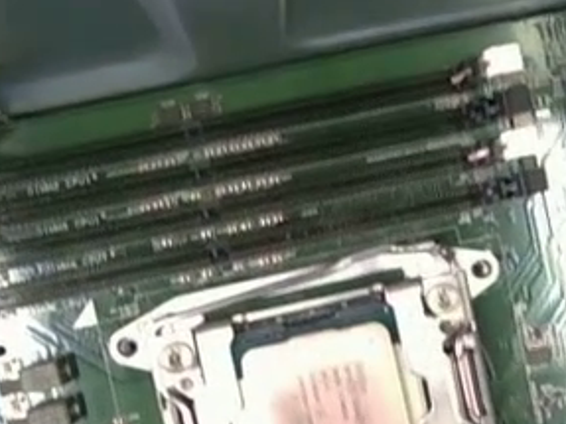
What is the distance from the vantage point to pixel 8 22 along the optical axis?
15.7cm

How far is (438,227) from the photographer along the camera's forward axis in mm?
204

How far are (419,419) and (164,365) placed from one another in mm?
66

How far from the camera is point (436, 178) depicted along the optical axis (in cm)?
20.3

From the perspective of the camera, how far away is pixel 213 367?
196 mm

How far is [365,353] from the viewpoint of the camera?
19.4cm

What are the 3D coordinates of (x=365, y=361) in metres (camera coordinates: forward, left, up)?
(0.194, -0.021, -0.038)

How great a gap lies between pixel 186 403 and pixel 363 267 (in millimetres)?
57

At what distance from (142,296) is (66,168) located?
0.123 feet

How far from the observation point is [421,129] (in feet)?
0.665

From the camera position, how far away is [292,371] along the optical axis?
0.194m

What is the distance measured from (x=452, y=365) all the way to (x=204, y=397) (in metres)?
0.064

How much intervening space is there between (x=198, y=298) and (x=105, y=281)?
2.4cm

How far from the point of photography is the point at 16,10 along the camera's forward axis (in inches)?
5.96

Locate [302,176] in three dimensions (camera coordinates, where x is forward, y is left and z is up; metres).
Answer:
(0.204, -0.005, 0.009)

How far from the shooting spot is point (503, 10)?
0.202m

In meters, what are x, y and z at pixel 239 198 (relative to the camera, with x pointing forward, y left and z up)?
(0.203, 0.011, 0.003)

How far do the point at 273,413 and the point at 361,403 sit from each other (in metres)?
0.022
